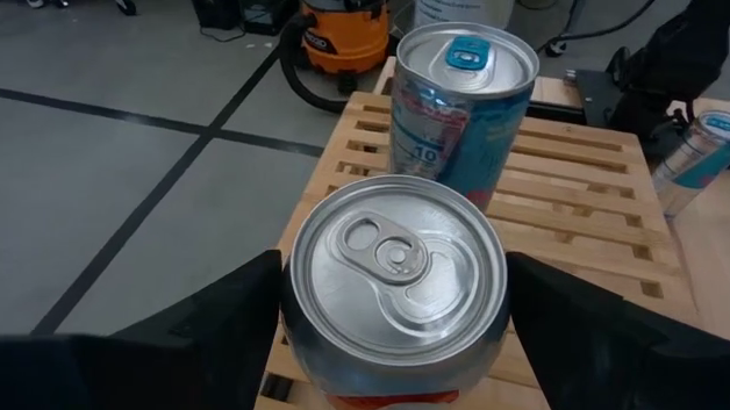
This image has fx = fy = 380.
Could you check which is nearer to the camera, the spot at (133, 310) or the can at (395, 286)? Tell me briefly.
I'd say the can at (395, 286).
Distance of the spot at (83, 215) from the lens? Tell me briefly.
Its depth is about 1.59 metres.
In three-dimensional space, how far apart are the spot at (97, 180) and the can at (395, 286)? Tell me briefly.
approx 2.06 metres
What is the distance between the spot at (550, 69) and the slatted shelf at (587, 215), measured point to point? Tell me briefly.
It comes to 2.46 metres.
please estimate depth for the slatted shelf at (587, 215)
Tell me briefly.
Looks like 0.26 metres.
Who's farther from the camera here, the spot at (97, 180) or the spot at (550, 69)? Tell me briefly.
The spot at (550, 69), I'd say.
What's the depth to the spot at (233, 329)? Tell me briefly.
Estimated at 0.07 metres.
